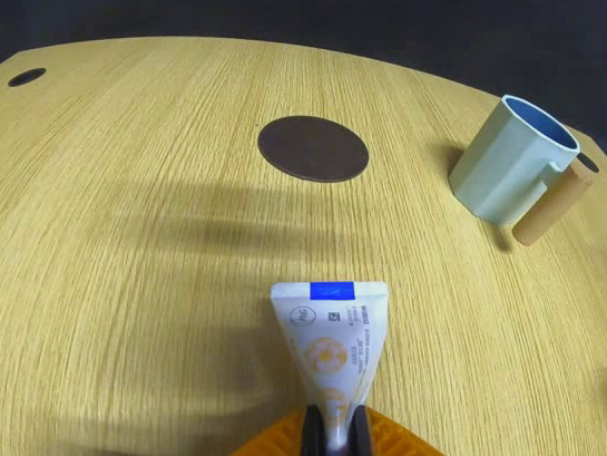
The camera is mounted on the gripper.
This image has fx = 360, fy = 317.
The camera sees the spot at pixel 185,353 at a depth of 16.9 centimeters.
Measured from the camera, the spot at pixel 76,338 is 15.9 centimeters away.
In this image, the depth of the spot at pixel 580,324 is roughly 23.0 centimeters.
The spot at pixel 123,215 has a depth from the camera of 22.1 centimeters.
In this image, the depth of the spot at pixel 296,38 is roughly 47.2 centimeters.
The Euclidean distance from the spot at pixel 296,38 to the spot at pixel 580,324 measures 54.7 centimeters.
